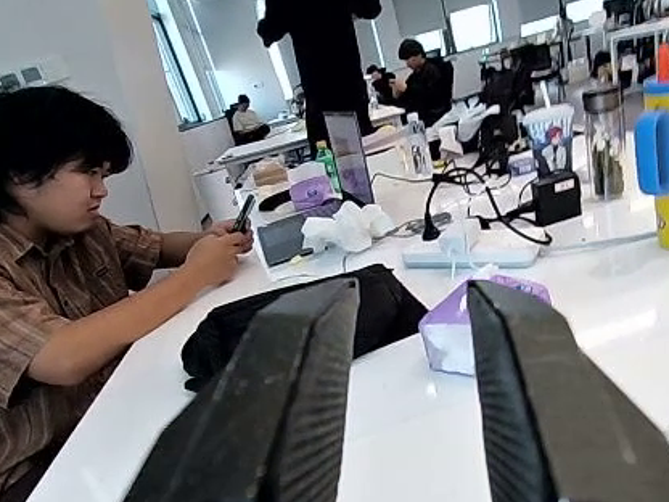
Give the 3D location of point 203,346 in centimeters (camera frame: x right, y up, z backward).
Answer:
(-15.2, -11.4, -60.2)

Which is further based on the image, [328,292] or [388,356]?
[388,356]

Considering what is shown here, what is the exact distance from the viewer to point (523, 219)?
81.5 cm

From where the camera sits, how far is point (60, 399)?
895 mm

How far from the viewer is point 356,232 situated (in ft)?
2.98

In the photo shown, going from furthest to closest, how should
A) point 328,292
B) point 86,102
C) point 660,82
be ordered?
point 86,102, point 660,82, point 328,292

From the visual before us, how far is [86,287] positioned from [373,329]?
0.74 meters

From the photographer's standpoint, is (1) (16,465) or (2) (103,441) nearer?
(2) (103,441)

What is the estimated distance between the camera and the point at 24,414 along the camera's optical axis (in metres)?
0.88

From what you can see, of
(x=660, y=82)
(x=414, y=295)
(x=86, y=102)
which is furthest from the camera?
(x=86, y=102)

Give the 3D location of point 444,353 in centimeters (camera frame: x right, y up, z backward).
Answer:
(11.2, -10.4, -48.0)

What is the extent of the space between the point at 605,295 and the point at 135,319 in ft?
2.32

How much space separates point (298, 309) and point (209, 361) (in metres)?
0.54

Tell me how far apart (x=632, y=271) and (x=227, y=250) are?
0.71 metres

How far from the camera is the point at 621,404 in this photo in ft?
0.18

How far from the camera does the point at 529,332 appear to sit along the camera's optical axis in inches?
2.66

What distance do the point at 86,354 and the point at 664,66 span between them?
2.887 feet

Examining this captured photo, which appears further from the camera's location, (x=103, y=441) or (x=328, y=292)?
(x=103, y=441)

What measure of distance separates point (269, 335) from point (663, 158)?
0.61m

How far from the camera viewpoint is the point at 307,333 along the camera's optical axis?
72 mm

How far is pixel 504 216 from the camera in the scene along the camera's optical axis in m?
0.82

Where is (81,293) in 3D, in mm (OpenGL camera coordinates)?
(-498, -86, -1056)

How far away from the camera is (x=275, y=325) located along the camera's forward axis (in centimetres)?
7.5
